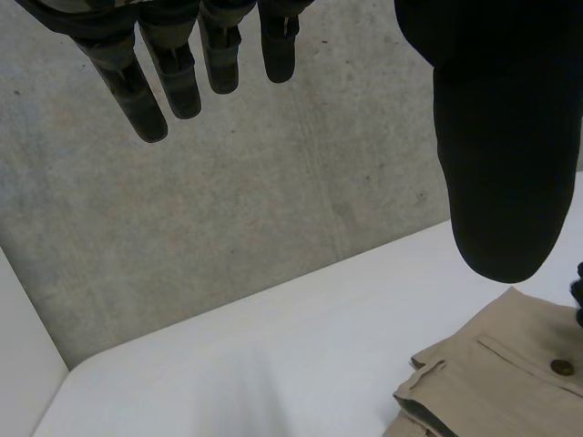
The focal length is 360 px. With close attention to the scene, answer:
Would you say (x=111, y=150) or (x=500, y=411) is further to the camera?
(x=111, y=150)

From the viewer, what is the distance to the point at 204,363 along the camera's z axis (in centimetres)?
55.7

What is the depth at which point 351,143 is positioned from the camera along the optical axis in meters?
0.714

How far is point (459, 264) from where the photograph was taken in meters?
0.612

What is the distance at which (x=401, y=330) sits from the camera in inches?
19.90

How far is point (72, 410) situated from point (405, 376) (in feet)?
1.604

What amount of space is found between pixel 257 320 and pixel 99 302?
0.297 m

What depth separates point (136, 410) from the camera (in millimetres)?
499

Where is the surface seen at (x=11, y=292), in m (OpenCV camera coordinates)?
(-0.457, 0.116, 0.576)

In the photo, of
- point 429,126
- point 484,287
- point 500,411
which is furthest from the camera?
point 429,126

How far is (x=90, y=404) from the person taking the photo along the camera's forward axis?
0.534 m

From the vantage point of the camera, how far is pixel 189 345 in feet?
2.010

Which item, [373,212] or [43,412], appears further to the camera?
[373,212]

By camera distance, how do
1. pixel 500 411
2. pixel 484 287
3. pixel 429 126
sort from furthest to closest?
pixel 429 126 > pixel 484 287 > pixel 500 411

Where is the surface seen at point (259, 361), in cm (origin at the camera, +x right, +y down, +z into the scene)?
(-4.9, 20.9, 53.1)

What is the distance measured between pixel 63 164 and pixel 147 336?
0.347m

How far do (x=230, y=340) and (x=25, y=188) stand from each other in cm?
42.6

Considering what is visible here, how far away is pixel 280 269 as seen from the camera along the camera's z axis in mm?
733

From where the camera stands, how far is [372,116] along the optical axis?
71.3 centimetres

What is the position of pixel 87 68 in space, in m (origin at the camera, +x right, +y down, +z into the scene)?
(-0.332, -0.249, 0.576)

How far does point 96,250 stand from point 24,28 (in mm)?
367

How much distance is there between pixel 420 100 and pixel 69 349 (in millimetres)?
839
